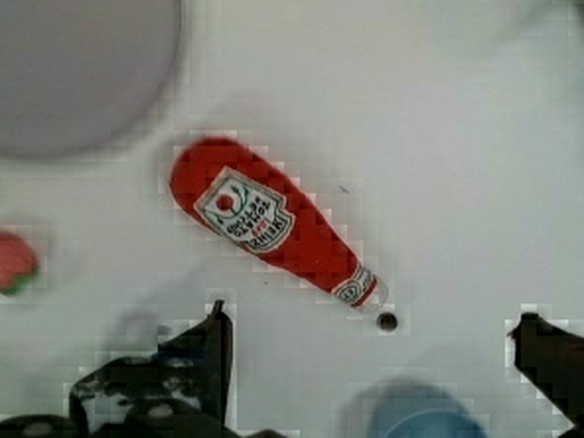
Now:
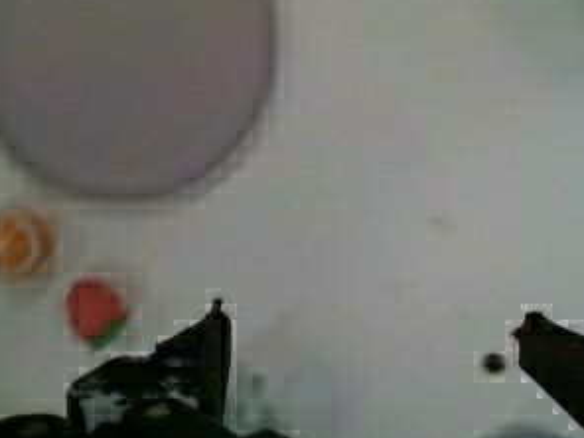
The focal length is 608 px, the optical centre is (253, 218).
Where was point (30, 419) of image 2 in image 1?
on the gripper
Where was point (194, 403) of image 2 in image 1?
on the gripper
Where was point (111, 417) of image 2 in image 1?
on the gripper
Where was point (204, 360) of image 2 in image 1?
on the gripper
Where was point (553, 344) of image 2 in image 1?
on the gripper
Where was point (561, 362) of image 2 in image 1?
on the gripper
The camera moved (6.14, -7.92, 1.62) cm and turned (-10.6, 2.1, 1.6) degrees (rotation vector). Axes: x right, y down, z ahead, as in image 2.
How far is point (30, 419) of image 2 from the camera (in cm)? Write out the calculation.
Match in image 1: it moves with the camera, so can't triangulate
Depth ≈ 9.8 cm
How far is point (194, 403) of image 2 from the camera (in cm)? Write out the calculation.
Match in image 1: it moves with the camera, so can't triangulate
Depth ≈ 10.9 cm
